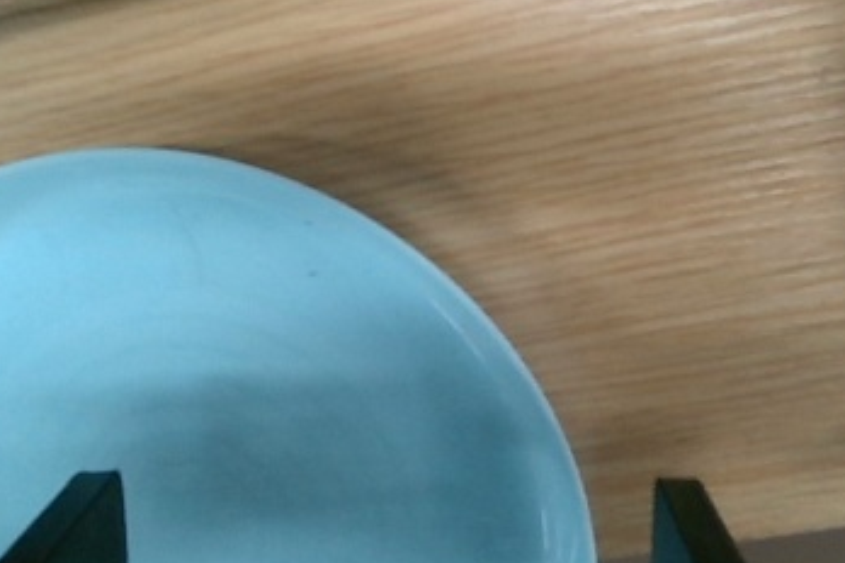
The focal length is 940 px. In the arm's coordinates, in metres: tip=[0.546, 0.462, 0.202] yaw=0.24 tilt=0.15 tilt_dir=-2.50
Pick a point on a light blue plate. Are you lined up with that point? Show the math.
Light blue plate: pixel (365, 547)
Going straight down, the gripper lands at: (432, 412)
Gap right in the picture ≈ -0.016 m
Gap up in the picture ≈ -0.035 m
Picture right, in the arm's axes = (cos(yaw), sin(yaw)) = (cos(0.24), sin(0.24)) = (0.971, 0.238)
Picture up, in the arm's axes = (-sin(yaw), cos(yaw)) = (-0.238, 0.971)
Move = gap right * picture right + gap up * picture up = -0.016 * (0.971, 0.238) + (-0.035) * (-0.238, 0.971) = (-0.007, -0.038) m
Goal = tip + move = (0.546, 0.462) + (-0.007, -0.038) = (0.539, 0.424) m
Length of the move = sqrt((-0.007)^2 + (-0.038)^2) = 0.039 m
Lined up (within 0.02 m)? 0.039 >= 0.02, so no
